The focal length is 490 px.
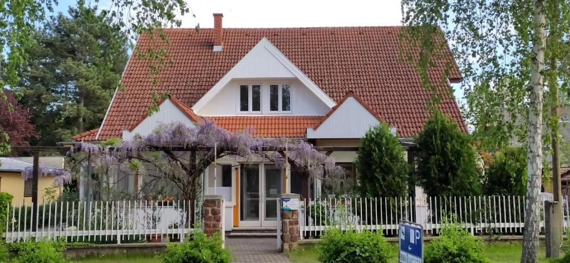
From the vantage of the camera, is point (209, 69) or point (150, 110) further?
point (209, 69)

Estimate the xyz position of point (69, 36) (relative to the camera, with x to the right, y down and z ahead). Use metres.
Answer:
(-15.72, -6.94, 36.09)

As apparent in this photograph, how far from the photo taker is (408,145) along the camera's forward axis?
515 inches

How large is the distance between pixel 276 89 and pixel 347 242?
33.9 feet

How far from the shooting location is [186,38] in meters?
21.3

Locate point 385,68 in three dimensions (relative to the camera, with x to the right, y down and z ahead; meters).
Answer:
(3.98, -2.50, 19.58)

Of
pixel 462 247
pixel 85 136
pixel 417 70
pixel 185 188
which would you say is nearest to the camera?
pixel 462 247

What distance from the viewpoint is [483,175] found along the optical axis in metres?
13.5

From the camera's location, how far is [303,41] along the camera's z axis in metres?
21.3

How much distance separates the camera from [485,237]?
40.3 feet

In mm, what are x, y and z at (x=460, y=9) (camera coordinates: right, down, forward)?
(3303, -2298, 9289)

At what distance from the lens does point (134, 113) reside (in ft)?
57.4

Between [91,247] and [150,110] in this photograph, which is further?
[91,247]

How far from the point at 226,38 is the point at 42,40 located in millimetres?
20469

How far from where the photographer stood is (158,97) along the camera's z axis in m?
17.8

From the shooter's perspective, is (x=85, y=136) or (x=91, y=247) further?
(x=85, y=136)

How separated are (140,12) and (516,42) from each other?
656cm

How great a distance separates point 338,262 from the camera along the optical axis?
26.8ft

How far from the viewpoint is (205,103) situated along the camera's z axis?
17203 millimetres

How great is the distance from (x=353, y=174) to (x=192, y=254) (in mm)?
9235

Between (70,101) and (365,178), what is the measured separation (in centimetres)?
2884

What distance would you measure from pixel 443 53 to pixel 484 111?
177 centimetres

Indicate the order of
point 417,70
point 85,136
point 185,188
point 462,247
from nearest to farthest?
point 462,247 → point 417,70 → point 185,188 → point 85,136
